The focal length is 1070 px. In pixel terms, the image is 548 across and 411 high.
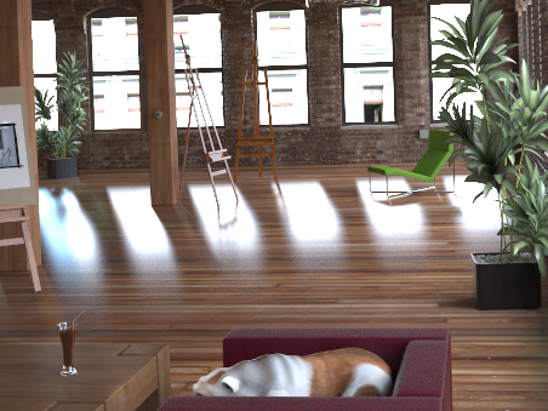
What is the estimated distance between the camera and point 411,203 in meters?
12.8

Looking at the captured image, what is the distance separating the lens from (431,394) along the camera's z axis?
3357 millimetres

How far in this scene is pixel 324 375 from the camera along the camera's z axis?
3.77 metres

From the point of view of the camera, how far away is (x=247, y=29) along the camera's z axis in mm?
18063

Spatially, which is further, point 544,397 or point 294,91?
point 294,91

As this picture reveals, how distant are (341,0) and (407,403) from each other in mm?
8323

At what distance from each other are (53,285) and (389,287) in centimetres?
265

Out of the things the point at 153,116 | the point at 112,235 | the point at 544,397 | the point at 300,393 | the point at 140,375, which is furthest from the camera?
the point at 153,116

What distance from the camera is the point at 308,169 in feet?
58.7

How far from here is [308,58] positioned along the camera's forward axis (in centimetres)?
1799

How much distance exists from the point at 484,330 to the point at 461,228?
4178mm

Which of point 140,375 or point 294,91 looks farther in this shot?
point 294,91

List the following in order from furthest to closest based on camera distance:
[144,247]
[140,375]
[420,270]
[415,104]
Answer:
[415,104] → [144,247] → [420,270] → [140,375]

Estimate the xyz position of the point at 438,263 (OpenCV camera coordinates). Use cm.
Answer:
(135, 47, 882)

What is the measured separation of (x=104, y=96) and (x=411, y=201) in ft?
25.2

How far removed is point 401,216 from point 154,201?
3473 millimetres

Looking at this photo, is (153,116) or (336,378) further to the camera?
(153,116)

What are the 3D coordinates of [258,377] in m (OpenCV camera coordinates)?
(-0.05, 0.57, 3.71)

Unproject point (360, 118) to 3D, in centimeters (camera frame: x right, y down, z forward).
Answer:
(146, -147, 1802)

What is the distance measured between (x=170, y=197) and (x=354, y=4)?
11.5 feet

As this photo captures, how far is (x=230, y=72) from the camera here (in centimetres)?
1817

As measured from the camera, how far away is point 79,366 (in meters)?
4.05

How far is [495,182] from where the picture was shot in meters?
6.97
